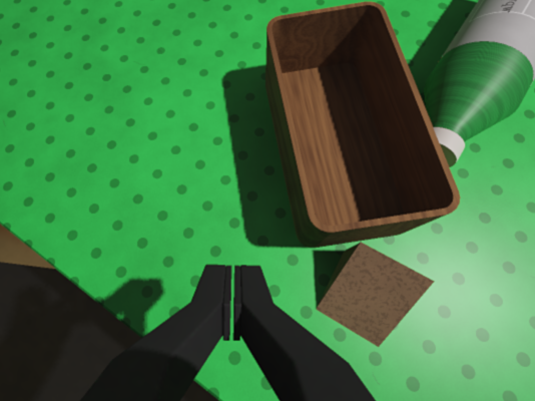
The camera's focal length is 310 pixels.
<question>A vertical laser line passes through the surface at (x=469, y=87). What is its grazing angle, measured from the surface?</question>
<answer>60°</answer>
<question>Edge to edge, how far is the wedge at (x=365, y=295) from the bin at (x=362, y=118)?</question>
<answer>0.5 centimeters</answer>
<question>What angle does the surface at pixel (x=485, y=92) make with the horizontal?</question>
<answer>26°</answer>
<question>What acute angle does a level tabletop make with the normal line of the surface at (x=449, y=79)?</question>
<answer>35°</answer>
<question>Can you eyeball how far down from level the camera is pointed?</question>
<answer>73°</answer>
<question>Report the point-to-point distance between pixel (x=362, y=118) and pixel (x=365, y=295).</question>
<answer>14.7 centimeters</answer>
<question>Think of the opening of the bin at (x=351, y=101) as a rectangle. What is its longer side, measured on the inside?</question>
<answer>15.9 centimeters</answer>
